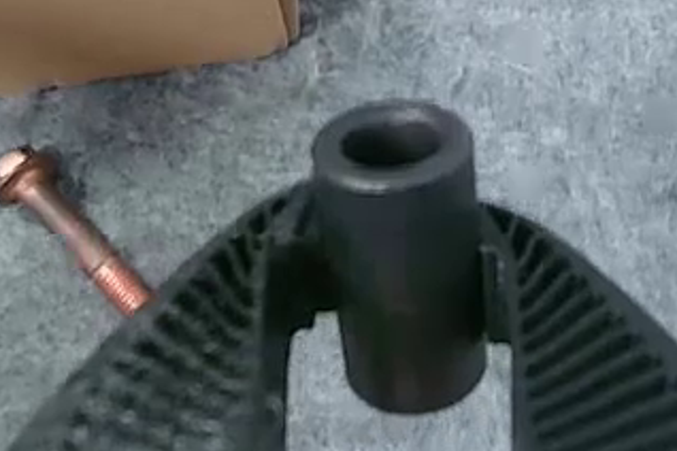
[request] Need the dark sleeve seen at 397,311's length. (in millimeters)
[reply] 43 mm
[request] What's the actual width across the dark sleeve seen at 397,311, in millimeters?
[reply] 19 mm
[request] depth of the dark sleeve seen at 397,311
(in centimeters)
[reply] 12.3 cm
